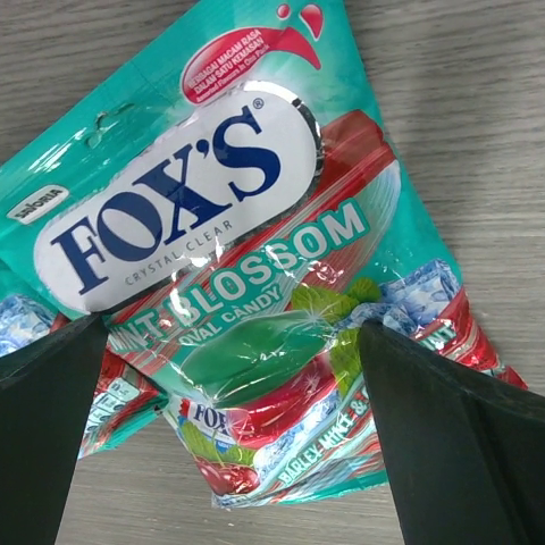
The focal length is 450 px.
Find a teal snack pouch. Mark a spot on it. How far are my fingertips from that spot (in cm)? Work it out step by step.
Where the fingertips would meet: at (232, 325), depth ≈ 14.9 cm
Teal snack pouch: at (221, 201), depth ≈ 11.2 cm
Forward = object depth - fingertip depth = 11.2 - 14.9 = -3.7 cm
Right of the fingertips ≈ -0.2 cm
Down from the fingertips ≈ -3.5 cm
Total distance = sqrt(forward^2 + right^2 + down^2) = sqrt((-3.7)^2 + (-0.2)^2 + (-3.5)^2) = 5.1 cm
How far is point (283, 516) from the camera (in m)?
0.228
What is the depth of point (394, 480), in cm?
11.8
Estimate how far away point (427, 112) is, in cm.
11.8
